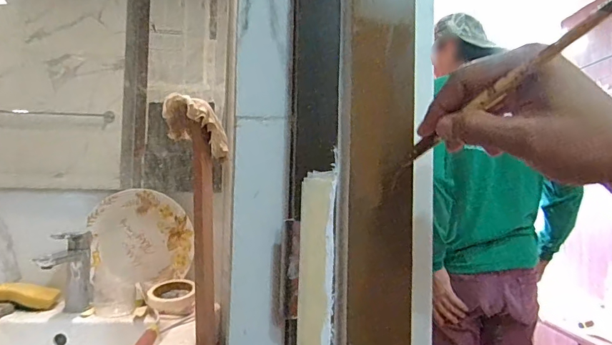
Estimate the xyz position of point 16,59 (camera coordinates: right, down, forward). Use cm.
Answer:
(-146.6, -56.9, 210.0)

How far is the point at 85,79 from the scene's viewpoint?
2209 mm

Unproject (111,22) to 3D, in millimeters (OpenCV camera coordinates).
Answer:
(-1058, -816, 2264)

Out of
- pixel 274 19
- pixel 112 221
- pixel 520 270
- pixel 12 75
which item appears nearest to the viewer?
pixel 274 19

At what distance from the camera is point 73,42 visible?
220.1cm

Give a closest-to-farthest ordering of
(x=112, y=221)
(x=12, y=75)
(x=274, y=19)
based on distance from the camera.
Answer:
(x=274, y=19) → (x=112, y=221) → (x=12, y=75)

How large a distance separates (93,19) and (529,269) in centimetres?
234.6

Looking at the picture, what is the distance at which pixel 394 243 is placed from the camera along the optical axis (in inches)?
14.13

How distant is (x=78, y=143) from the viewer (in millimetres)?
2206

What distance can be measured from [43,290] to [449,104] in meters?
0.90

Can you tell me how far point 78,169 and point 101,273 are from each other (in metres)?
1.58

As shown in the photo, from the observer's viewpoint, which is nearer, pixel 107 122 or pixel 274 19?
pixel 274 19

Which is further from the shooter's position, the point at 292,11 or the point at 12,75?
the point at 12,75

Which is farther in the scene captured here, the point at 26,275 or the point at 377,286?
the point at 26,275

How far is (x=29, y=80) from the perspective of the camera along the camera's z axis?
83.42 inches

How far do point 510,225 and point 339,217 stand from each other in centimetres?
94.2

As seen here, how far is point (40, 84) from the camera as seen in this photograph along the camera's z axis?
214.0cm

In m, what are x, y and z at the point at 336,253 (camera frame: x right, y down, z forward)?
(0.027, 0.071, 0.363)

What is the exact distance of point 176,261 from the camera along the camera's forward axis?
0.92m

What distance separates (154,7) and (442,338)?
2075 millimetres

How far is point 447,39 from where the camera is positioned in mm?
1295

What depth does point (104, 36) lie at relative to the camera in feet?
7.38

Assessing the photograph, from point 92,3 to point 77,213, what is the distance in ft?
5.48
